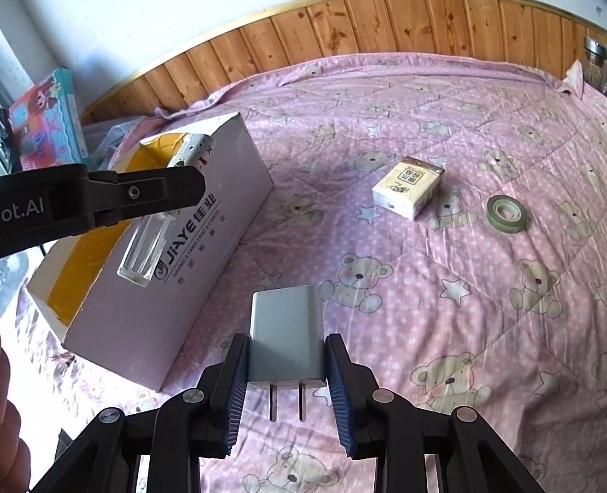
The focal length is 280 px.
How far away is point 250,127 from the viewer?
1.812 feet

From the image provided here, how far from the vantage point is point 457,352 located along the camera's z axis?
188 mm

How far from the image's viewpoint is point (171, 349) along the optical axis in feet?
0.823

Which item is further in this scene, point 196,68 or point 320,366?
point 196,68

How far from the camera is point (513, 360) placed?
16.5cm

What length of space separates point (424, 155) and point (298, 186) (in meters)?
0.178

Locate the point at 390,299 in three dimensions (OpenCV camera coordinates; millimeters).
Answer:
(76, 45, 237)

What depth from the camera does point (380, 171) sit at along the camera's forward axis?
0.344m

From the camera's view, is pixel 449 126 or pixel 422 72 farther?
pixel 422 72

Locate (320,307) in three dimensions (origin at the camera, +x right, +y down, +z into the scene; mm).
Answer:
(7, 26, 121)

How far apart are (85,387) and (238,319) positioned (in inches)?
9.68

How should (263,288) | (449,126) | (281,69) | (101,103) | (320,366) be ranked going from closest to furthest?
(320,366) → (263,288) → (449,126) → (281,69) → (101,103)

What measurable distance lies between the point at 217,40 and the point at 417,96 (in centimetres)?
53.2

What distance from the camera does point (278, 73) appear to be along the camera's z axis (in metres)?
0.643

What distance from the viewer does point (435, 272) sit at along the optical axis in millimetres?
239

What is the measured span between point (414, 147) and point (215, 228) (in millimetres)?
288

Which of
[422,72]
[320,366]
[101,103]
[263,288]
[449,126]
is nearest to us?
[320,366]

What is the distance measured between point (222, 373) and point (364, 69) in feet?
2.318

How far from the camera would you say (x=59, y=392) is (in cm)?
26.0

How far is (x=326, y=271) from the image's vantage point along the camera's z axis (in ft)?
0.907

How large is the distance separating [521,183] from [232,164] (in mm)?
354

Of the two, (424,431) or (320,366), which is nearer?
(424,431)

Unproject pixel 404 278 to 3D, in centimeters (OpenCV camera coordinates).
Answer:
(9.2, 2.7, 24.5)
